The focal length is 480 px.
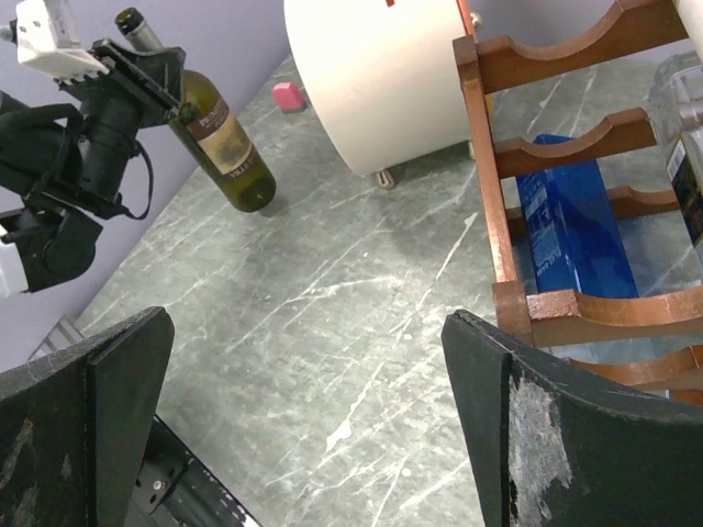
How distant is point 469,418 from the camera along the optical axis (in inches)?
4.99

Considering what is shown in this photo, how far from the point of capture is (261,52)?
89.3 cm

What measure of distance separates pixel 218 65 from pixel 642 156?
0.672 metres

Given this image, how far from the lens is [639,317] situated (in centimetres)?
23.5

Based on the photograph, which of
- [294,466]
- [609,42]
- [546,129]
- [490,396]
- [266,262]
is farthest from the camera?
[266,262]

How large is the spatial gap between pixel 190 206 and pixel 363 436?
0.493 meters

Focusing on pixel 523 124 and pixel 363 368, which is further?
pixel 523 124

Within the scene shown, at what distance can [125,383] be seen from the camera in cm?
11.3

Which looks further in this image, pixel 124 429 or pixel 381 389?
pixel 381 389

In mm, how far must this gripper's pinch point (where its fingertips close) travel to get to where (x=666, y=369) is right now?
281

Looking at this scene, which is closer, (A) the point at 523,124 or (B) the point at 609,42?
(B) the point at 609,42

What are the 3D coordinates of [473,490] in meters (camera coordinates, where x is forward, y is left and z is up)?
(0.449, -0.113, -0.211)

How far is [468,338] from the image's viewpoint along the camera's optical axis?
12.6 cm

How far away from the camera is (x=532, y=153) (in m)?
0.432

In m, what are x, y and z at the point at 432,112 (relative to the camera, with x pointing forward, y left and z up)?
(0.509, -0.085, 0.160)

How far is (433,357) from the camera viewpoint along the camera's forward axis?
0.523m

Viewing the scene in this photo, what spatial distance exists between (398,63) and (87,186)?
317mm

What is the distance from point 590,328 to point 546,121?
450mm

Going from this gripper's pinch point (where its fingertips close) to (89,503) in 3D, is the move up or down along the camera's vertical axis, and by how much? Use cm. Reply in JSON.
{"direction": "down", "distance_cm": 3.2}

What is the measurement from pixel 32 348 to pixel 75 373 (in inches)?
32.49

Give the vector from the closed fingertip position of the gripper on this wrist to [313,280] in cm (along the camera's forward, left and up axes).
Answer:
(48.0, 3.7, -0.4)

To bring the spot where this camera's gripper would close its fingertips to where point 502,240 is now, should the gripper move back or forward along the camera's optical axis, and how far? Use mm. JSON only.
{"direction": "forward", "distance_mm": 133}

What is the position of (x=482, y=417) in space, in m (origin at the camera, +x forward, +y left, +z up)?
(0.116, -0.031, -0.037)

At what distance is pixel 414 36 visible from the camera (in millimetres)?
455

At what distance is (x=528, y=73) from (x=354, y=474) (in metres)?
0.404

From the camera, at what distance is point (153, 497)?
1.810 ft

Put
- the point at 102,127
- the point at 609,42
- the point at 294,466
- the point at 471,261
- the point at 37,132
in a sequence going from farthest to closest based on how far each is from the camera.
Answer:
the point at 471,261 → the point at 294,466 → the point at 102,127 → the point at 37,132 → the point at 609,42
